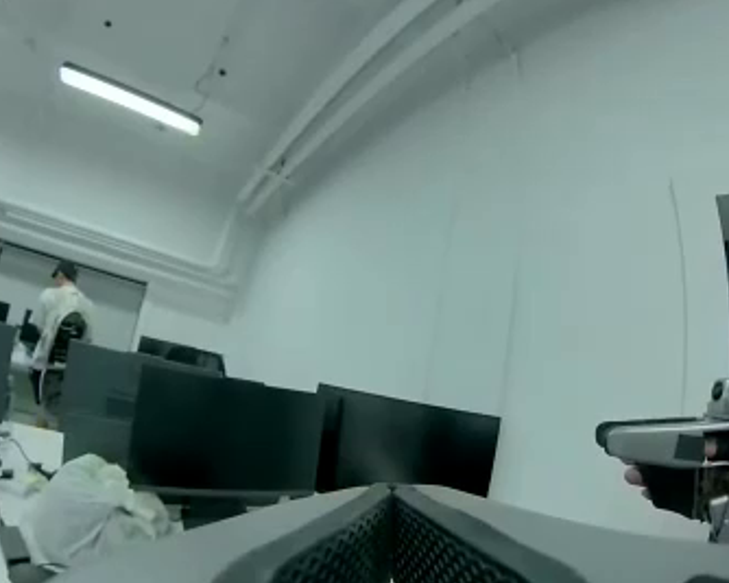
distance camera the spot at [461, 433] About 0.847 m.
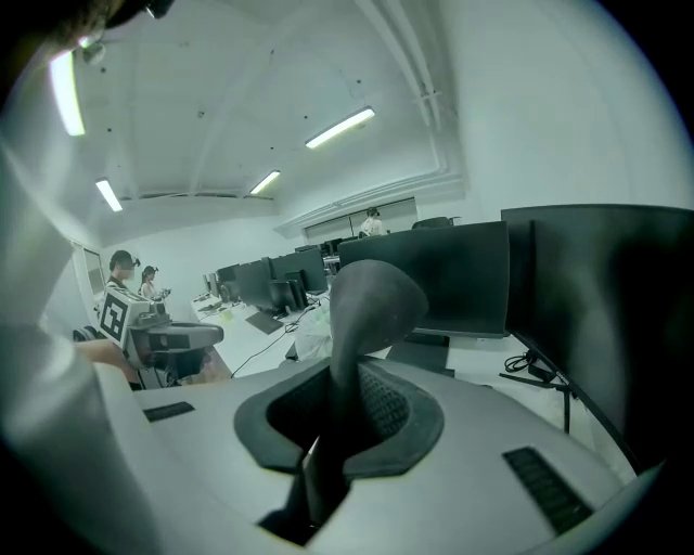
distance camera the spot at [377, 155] About 2.828 m.
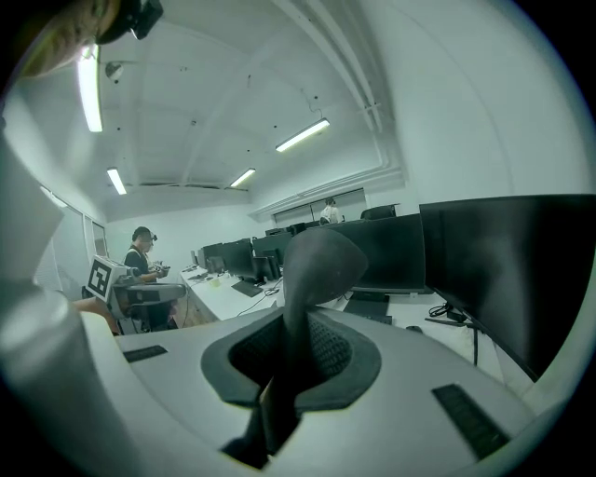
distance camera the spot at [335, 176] About 3.298 m.
